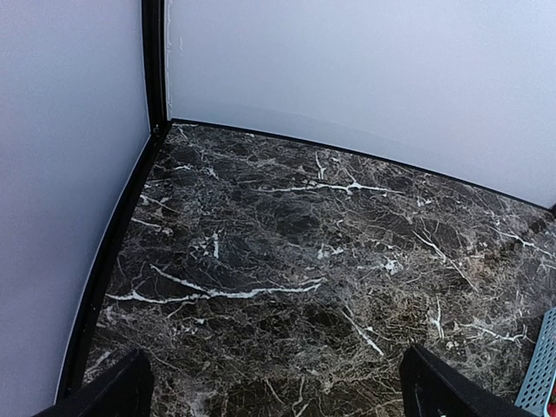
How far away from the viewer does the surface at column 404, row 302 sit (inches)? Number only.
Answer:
15.6
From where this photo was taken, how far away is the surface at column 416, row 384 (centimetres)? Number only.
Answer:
8.1
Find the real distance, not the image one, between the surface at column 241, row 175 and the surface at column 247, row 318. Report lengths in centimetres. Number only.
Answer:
23.3
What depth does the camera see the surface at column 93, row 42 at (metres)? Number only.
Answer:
0.275
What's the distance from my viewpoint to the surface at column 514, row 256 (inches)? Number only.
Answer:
19.7
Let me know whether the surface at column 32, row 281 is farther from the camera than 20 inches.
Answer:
No.
